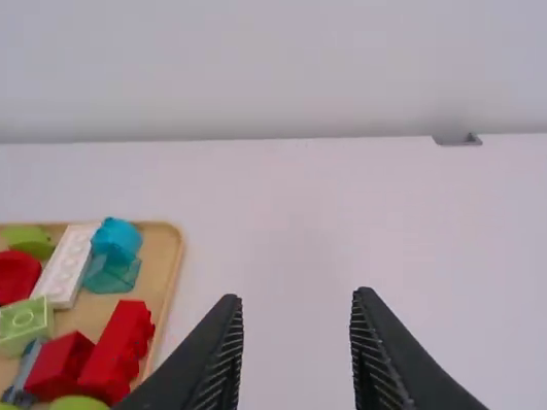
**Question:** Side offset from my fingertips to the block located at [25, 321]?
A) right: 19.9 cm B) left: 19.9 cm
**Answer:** B)

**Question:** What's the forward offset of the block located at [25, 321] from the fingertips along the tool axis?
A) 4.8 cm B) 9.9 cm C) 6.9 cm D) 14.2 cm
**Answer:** D)

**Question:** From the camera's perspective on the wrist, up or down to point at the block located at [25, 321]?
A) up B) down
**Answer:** B)

